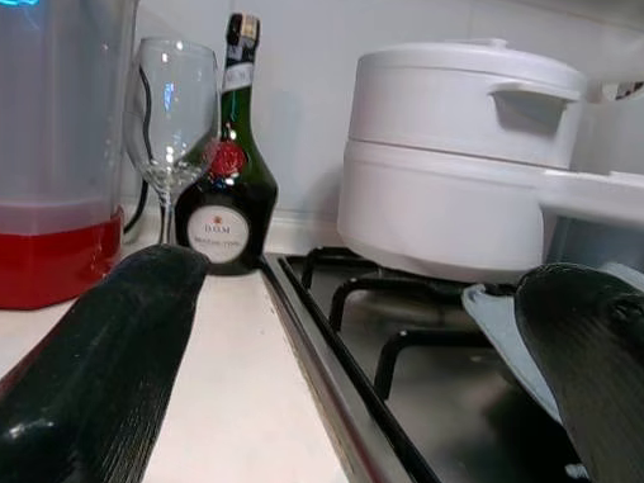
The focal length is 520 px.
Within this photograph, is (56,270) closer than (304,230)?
Yes

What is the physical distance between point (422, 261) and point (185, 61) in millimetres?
249

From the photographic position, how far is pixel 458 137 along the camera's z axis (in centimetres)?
37.4

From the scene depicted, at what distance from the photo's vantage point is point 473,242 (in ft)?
1.268

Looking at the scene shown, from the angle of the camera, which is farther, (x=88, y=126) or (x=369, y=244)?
(x=369, y=244)

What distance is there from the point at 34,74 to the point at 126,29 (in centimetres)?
9.4

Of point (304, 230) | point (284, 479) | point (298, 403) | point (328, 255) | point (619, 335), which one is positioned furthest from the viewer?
point (304, 230)

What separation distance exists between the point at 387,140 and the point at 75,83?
0.228 meters

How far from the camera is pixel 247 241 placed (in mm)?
492

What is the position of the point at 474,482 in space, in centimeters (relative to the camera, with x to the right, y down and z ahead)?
(6.2, 9.7, 21.0)

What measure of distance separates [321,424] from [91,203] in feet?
0.790

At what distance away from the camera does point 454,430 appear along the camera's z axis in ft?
0.806

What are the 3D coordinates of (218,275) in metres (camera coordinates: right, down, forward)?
(-0.099, 0.032, 0.494)

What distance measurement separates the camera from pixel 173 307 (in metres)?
0.081

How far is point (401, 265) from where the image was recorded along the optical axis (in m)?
0.408

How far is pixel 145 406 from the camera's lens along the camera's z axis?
0.072 m

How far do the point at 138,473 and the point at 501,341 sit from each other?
0.234 metres

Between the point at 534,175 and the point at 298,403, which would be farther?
the point at 534,175

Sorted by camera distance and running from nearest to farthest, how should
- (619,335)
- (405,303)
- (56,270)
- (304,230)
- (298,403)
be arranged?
(619,335) < (298,403) < (56,270) < (405,303) < (304,230)

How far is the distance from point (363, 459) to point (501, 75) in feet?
0.900

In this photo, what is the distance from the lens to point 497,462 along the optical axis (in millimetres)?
224

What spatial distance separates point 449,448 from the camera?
232 mm

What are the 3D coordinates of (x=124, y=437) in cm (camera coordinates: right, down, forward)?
(-2.5, 2.5, 6.6)
